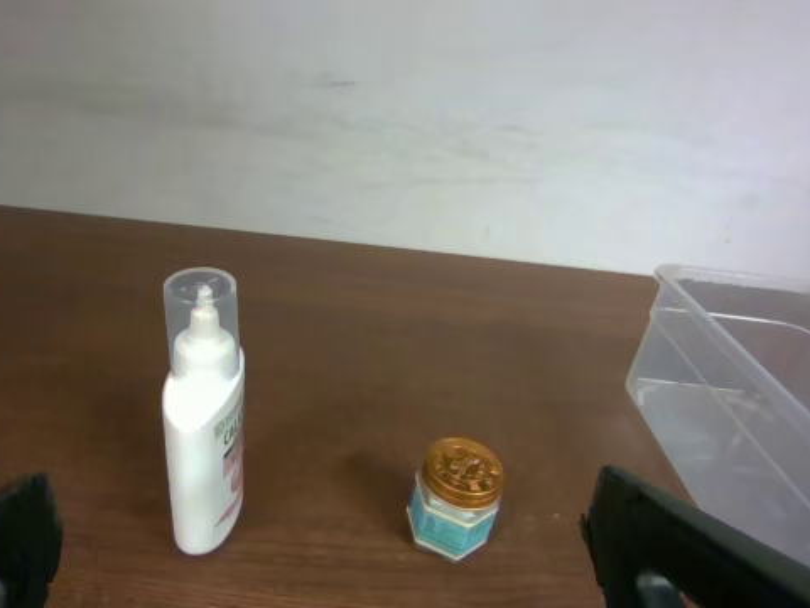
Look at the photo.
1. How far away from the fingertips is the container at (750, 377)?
11.9 inches
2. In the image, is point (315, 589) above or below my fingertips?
below
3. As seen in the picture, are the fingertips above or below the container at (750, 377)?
below
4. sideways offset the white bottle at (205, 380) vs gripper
2.0 inches to the left
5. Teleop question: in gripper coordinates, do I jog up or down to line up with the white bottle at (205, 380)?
down
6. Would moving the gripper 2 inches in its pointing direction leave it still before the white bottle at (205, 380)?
yes
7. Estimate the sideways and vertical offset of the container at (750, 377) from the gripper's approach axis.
9.0 inches to the right, 3.6 inches down
